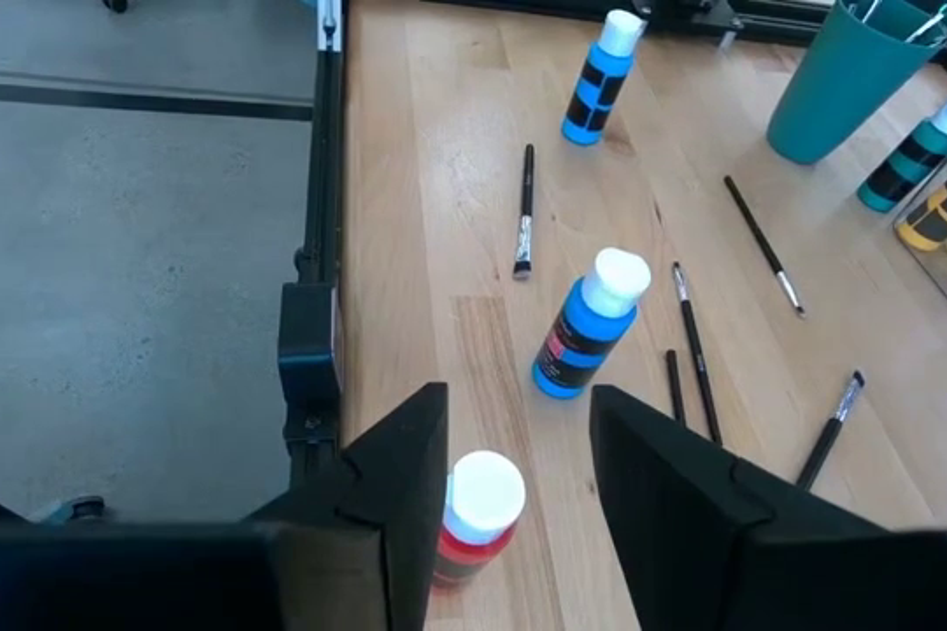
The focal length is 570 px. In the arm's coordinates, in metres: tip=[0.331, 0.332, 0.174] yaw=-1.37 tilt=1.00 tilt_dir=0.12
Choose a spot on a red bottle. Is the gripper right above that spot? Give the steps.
Red bottle: at (484, 500)
Spot straight below the gripper: (464, 542)
Error right in the image ≈ 0.005 m
Error up in the image ≈ 0.010 m
Image right, in the arm's axes = (cos(yaw), sin(yaw)) = (cos(-1.37), sin(-1.37)) = (0.199, -0.980)
Image up, in the arm's axes = (-sin(yaw), cos(yaw)) = (0.980, 0.199)
Move = error right · image right + error up · image up = 0.005 · (0.199, -0.980) + 0.010 · (0.980, 0.199) = (0.011, -0.003) m
New position = tip + move = (0.331, 0.332) + (0.011, -0.003) = (0.342, 0.329) m
Length of the move = √(0.011² + (-0.003)²) = 0.011 m
Lined up (within 0.02 m)? 0.011 < 0.02, so yes
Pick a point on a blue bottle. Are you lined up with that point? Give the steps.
Blue bottle: at (593, 321)
Spot straight below the gripper: (464, 542)
Error right in the image ≈ 0.063 m
Error up in the image ≈ 0.109 m
Image right, in the arm's axes = (cos(yaw), sin(yaw)) = (cos(-1.37), sin(-1.37)) = (0.199, -0.980)
Image up, in the arm's axes = (-sin(yaw), cos(yaw)) = (0.980, 0.199)
Move = error right · image right + error up · image up = 0.063 · (0.199, -0.980) + 0.109 · (0.980, 0.199) = (0.119, -0.040) m
New position = tip + move = (0.331, 0.332) + (0.119, -0.040) = (0.450, 0.292) m
Length of the move = √(0.119² + (-0.040)²) = 0.126 m
Lined up (within 0.02 m)? 0.126 ≥ 0.02, so no
